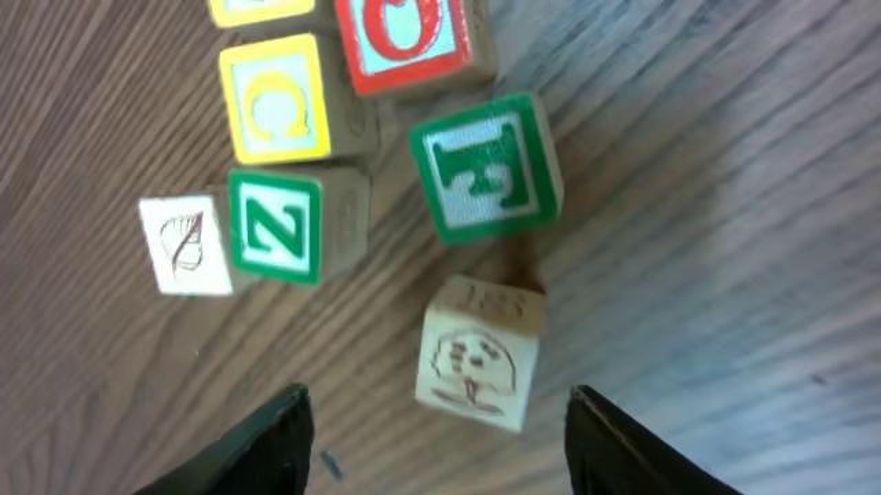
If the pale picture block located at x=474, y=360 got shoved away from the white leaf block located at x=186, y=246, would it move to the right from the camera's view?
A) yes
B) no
A
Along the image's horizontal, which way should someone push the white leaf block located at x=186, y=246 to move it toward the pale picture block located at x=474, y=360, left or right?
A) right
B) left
A
